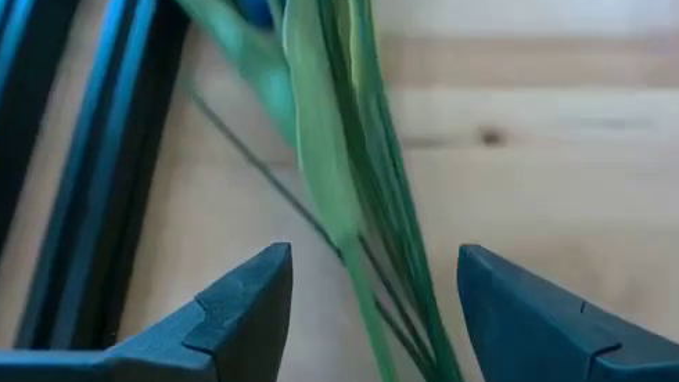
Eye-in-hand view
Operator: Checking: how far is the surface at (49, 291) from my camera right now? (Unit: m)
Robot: about 0.142 metres
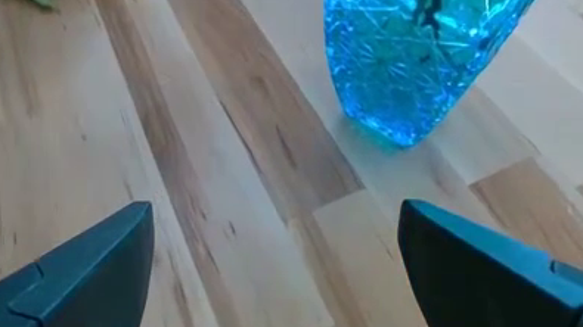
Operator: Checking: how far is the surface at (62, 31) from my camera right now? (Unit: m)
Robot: about 0.285 metres
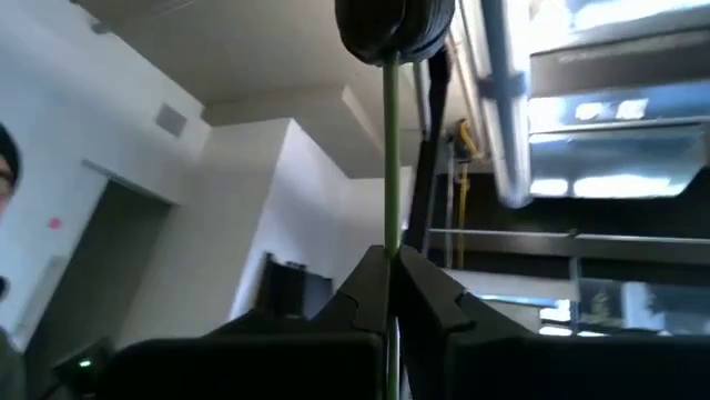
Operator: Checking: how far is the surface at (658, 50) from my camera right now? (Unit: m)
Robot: about 1.815 metres
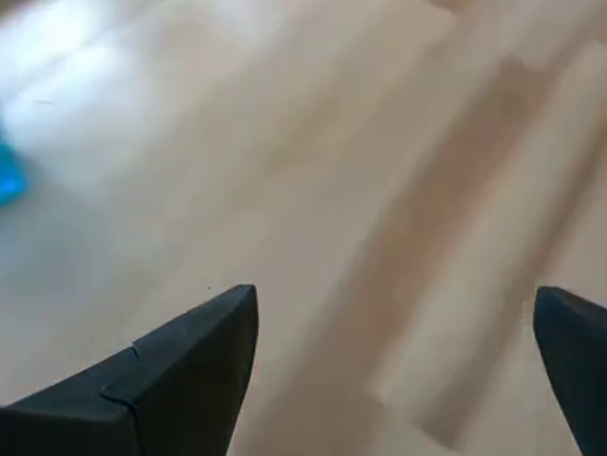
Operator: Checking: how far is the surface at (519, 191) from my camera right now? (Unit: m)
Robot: about 0.257 metres
